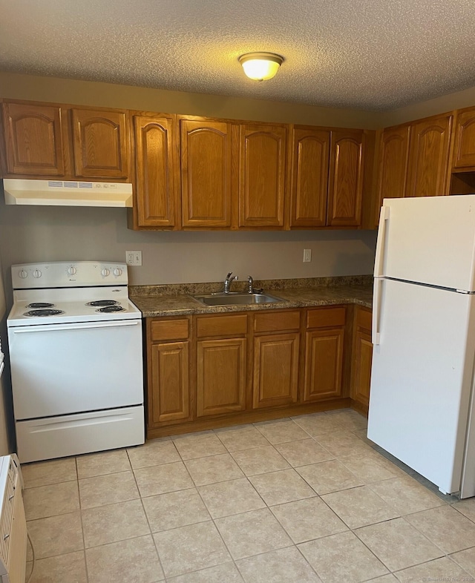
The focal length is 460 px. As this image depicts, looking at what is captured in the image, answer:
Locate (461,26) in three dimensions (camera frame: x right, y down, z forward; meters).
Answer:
(1.02, -1.21, 2.08)

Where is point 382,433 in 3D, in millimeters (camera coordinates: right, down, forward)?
(919, 901, 2895)

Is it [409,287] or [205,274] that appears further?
[205,274]

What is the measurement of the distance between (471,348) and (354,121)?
2.33m

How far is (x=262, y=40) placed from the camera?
2293 mm

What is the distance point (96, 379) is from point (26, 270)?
91cm

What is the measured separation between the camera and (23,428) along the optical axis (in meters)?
2.73

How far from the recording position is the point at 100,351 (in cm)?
282

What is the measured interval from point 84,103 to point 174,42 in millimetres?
1031

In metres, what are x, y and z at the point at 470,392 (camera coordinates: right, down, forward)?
(1.20, 0.52, 2.35)

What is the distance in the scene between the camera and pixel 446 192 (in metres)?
3.03

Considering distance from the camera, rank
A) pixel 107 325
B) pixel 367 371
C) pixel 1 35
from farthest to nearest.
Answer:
1. pixel 367 371
2. pixel 107 325
3. pixel 1 35

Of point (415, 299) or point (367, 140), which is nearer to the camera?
point (415, 299)

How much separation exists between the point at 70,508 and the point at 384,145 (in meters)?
3.27

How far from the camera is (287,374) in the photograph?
3389 mm

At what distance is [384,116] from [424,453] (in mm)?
2746

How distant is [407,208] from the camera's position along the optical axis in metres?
2.60

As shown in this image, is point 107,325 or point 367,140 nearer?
point 107,325

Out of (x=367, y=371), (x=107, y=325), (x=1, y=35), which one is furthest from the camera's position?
(x=367, y=371)

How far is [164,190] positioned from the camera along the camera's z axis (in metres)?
3.09

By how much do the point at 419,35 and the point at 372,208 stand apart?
1668 millimetres

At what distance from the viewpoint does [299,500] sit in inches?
96.8

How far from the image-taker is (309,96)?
3410 millimetres
